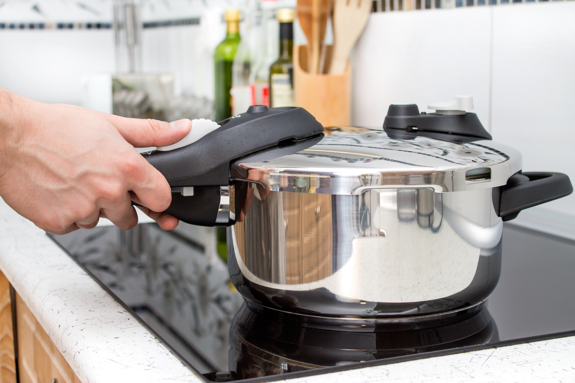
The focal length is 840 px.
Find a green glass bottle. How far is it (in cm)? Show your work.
Location: (225, 65)
Edges: (218, 120), (232, 9)
Size in the image = sqrt((232 - 218)^2 + (120 - 9)^2) = 112 px
Real size ≈ 20.7 cm
Distance from the camera = focal length * real size / size in the image = 840 * 20.7 / 112 = 155.2 cm
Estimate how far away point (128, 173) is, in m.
0.681
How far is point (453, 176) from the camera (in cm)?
65.3
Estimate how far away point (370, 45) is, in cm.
121.6
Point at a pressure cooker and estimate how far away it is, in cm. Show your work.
Location: (356, 208)
Edges: (175, 197), (571, 191)
Size in the image = sqrt((571 - 175)^2 + (197 - 191)^2) = 396 px
Real size ≈ 31.9 cm
Distance from the camera = focal length * real size / size in the image = 840 * 31.9 / 396 = 67.7 cm
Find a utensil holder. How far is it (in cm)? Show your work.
Location: (321, 92)
Edges: (293, 47), (348, 125)
Size in the image = sqrt((348 - 293)^2 + (125 - 47)^2) = 95 px
Real size ≈ 13.8 cm
Distance from the camera = focal length * real size / size in the image = 840 * 13.8 / 95 = 122.0 cm
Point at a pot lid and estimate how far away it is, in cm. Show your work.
Location: (383, 163)
Edges: (234, 168), (519, 161)
Size in the image = sqrt((519 - 234)^2 + (168 - 161)^2) = 285 px
Real size ≈ 22.5 cm
Distance from the camera = focal length * real size / size in the image = 840 * 22.5 / 285 = 66.3 cm
